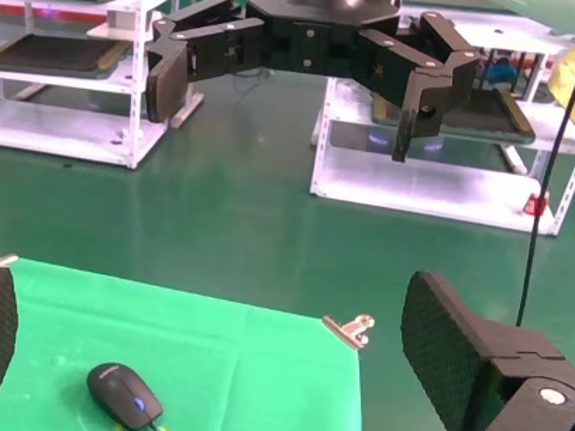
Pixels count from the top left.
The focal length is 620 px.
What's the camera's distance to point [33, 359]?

77.1 centimeters

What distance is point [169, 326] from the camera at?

88.0 centimeters

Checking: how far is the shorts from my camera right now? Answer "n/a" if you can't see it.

n/a

